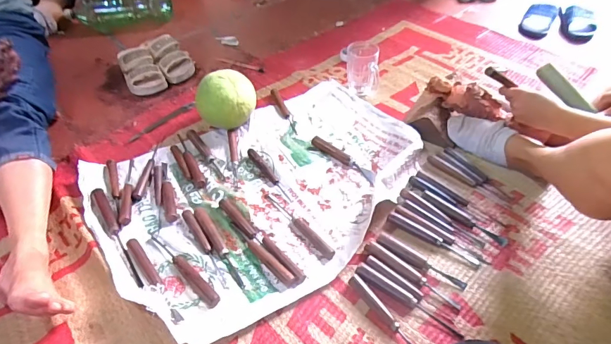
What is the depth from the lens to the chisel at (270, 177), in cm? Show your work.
Edge pixels: (249, 148), (291, 202)
Physical size across the view ≈ 14.6 cm
Apparent size = √((291 − 249)² + (202 − 148)²) = 68 px
Focal length ≈ 400 px
Depth = focal length × physical size ÷ apparent size = 400 × 14.6 ÷ 68 = 85.9 cm
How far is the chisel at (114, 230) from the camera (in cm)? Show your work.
Edge pixels: (93, 189), (140, 287)
Physical size across the view ≈ 20.2 cm
Apparent size = √((140 − 93)² + (287 − 189)²) = 109 px
Depth = focal length × physical size ÷ apparent size = 400 × 20.2 ÷ 109 = 74.1 cm
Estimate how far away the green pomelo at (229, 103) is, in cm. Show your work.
Edge pixels: (194, 99), (256, 99)
Physical size across the view ≈ 14.3 cm
Apparent size = 256 − 194 = 62 px
Depth = focal length × physical size ÷ apparent size = 400 × 14.3 ÷ 62 = 92.3 cm
